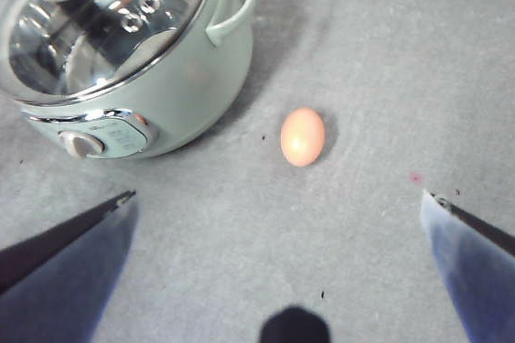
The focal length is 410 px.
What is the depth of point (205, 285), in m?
0.376
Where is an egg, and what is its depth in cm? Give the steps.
Location: (302, 136)
Endpoints: (303, 107), (303, 166)
Size in pixels = 166 - 107 = 59 px
Physical size ≈ 5.8 cm
Distance from the camera = focal length · physical size / size in pixels = 410 · 5.8 / 59 = 40.3 cm
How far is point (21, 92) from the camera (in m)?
0.361
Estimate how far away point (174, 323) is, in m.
0.089
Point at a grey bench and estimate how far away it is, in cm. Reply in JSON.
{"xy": [429, 42], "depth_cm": 43.8}
